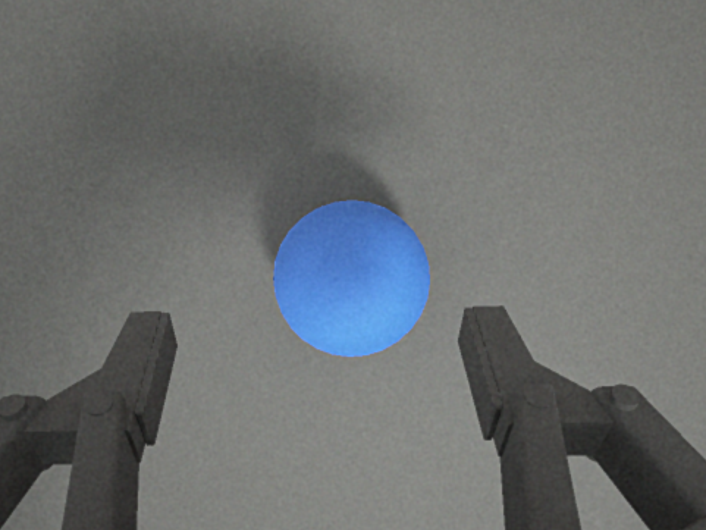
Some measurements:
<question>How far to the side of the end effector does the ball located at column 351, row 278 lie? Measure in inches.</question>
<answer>For the fingers to line up with the ball located at column 351, row 278, the hand should shift 0.5 in right.</answer>
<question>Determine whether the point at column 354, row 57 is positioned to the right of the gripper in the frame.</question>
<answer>Yep</answer>
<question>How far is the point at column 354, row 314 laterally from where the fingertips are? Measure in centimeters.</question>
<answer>The off-center distance of the point at column 354, row 314 from the gripper centerline is 1.2 cm right.</answer>
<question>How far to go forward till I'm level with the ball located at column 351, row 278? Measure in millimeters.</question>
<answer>The remaining forward travel before the fingers are even with the ball located at column 351, row 278 is 52 mm.</answer>
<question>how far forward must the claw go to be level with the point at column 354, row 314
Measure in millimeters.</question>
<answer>The fingertips would draw even with the point at column 354, row 314 after a forward move of 46 mm.</answer>
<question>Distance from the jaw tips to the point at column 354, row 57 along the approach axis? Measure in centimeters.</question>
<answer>Only counting the approach direction, the point at column 354, row 57 is forward of the fingertip plane by 14.1 cm.</answer>
